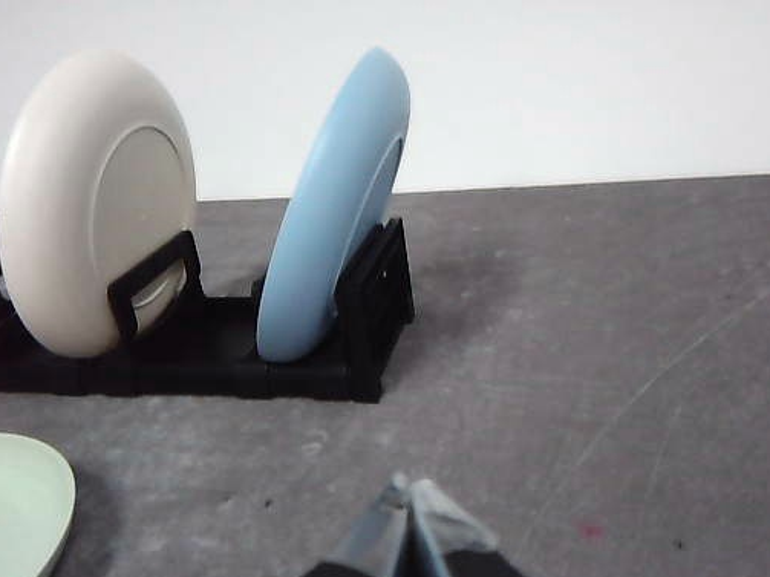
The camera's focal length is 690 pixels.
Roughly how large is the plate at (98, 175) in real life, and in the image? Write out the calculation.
Physical size ≈ 16.7 cm
Edges: (16, 309), (160, 84)
Size in pixels = sqrt((160 - 16)^2 + (309 - 84)^2) = 267 px
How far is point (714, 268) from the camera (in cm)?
52.3
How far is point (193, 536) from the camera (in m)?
0.340
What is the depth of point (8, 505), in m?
0.371
